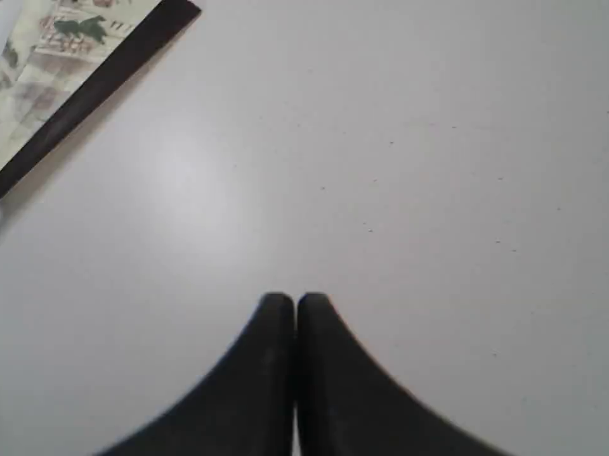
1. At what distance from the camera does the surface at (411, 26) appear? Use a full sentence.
From the viewpoint of this photo, the surface at (411, 26) is 382 millimetres away.
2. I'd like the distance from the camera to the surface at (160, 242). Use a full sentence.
The surface at (160, 242) is at a depth of 369 millimetres.
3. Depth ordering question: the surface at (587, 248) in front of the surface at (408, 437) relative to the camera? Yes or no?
No
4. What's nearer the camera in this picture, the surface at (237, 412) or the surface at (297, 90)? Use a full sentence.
Measured from the camera, the closer of the surface at (237, 412) and the surface at (297, 90) is the surface at (237, 412).
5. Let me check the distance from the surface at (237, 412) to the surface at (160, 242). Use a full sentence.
A straight line from the surface at (237, 412) to the surface at (160, 242) would be 309 millimetres long.
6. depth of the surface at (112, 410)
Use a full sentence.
The depth of the surface at (112, 410) is 337 millimetres.
